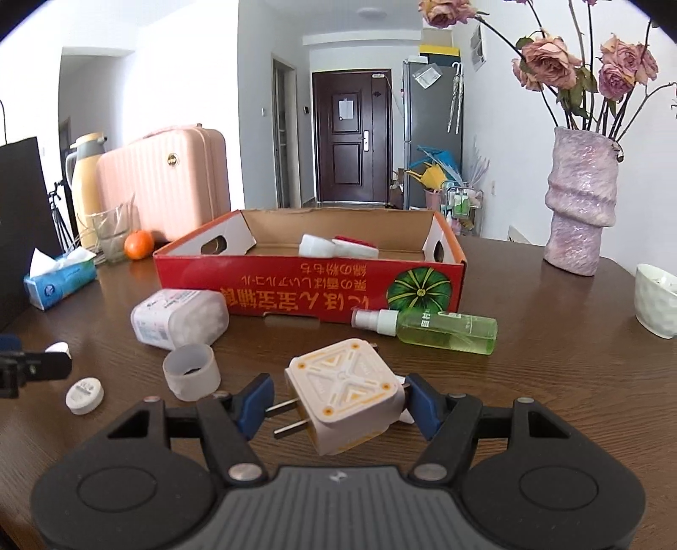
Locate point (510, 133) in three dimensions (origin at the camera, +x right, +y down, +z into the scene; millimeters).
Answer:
(853, -857, 1228)

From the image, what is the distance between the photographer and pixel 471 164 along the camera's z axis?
215.0cm

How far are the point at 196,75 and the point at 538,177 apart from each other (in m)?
2.943

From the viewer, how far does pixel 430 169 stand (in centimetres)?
237.2

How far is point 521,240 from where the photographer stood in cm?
116.7

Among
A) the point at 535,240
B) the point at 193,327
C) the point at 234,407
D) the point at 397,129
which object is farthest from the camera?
the point at 397,129

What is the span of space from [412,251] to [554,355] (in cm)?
28.4

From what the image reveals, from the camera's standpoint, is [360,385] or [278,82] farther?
[278,82]

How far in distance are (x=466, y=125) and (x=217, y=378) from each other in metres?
2.887

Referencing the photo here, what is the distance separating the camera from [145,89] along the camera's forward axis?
2.240m

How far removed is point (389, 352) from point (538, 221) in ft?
3.582

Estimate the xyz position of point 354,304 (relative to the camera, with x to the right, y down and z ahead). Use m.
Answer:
(0.014, -0.001, 0.292)

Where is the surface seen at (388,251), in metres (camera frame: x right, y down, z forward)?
(0.076, -0.086, 0.487)

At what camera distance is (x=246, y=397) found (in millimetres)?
106

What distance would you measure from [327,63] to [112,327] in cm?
490.3

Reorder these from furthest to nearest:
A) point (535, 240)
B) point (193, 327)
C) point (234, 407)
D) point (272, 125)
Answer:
point (272, 125)
point (535, 240)
point (193, 327)
point (234, 407)

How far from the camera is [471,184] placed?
2.056 m

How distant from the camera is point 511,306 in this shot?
33.2 cm

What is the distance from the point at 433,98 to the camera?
2350mm

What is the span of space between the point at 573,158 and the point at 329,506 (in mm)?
537

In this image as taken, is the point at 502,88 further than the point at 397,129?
No

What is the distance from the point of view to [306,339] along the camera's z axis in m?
0.286

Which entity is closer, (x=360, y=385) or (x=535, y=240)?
(x=360, y=385)
